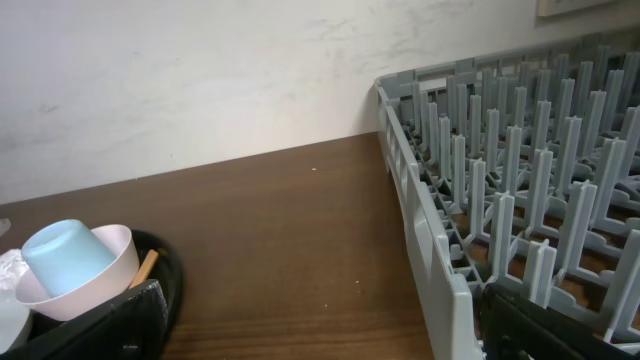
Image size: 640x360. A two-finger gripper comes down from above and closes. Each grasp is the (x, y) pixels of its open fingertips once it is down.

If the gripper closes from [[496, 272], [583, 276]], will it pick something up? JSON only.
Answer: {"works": true}

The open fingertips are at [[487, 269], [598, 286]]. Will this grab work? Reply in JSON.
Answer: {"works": true}

